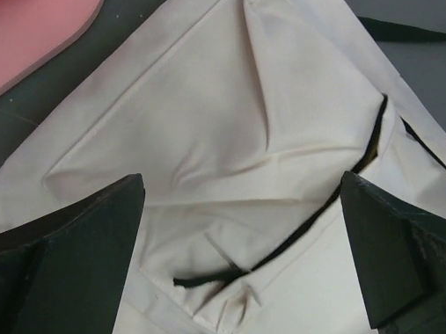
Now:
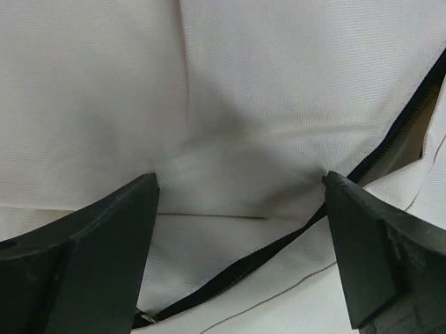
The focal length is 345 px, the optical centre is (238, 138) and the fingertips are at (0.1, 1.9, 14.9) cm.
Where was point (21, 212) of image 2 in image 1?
[158, 210]
